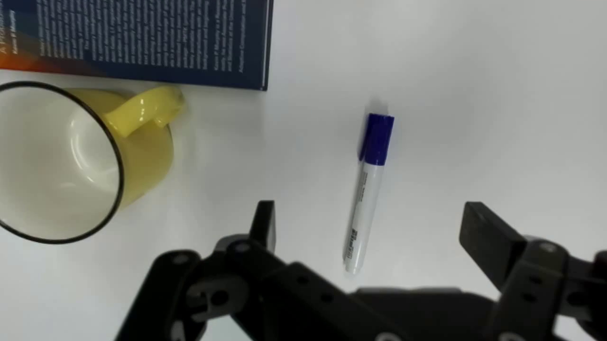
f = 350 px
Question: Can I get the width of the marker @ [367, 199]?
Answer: ~0.02 m

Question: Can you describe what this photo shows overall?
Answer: Several everyday items lie on a plain white surface, seen from above: a yellow mug with a dark rim, a capped marker, and part of a dark book. The black fingers of a gripper reach in from the bottom edge.

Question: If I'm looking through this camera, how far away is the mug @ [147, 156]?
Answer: ~0.23 m

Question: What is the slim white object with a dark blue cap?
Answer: A marker

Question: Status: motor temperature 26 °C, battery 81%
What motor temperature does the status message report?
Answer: 26 °C

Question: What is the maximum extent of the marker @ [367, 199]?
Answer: ~0.14 m

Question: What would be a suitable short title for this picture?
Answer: Gripper above a white tabletop

